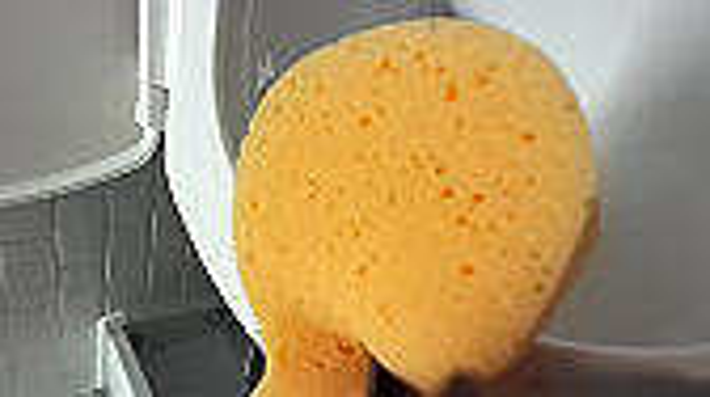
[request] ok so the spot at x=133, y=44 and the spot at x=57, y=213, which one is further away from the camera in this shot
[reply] spot at x=57, y=213
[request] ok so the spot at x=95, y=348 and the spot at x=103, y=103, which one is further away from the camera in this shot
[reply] spot at x=95, y=348
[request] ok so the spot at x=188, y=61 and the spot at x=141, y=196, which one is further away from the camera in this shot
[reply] spot at x=141, y=196
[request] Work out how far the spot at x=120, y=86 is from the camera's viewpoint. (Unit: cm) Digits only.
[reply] 32.0
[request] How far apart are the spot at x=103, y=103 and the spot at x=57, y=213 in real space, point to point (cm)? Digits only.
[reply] 43.0
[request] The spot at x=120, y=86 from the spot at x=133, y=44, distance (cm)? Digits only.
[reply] 3.8
